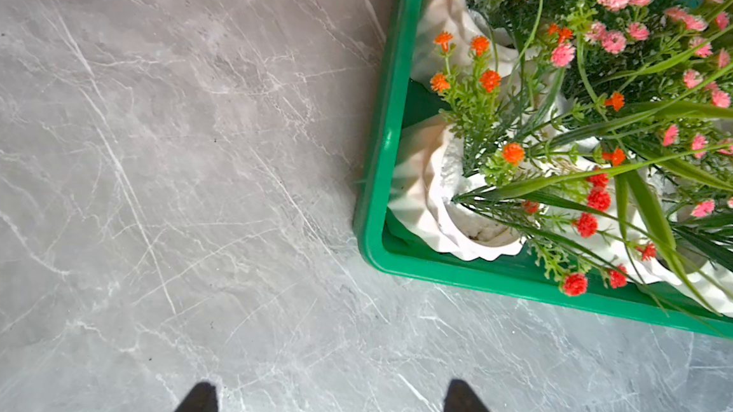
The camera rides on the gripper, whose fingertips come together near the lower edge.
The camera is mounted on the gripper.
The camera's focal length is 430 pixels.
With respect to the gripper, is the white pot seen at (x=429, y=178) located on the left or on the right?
Right.
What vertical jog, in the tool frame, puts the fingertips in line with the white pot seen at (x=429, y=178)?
1.2 inches down.
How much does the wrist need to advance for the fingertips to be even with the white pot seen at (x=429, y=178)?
6.0 inches.
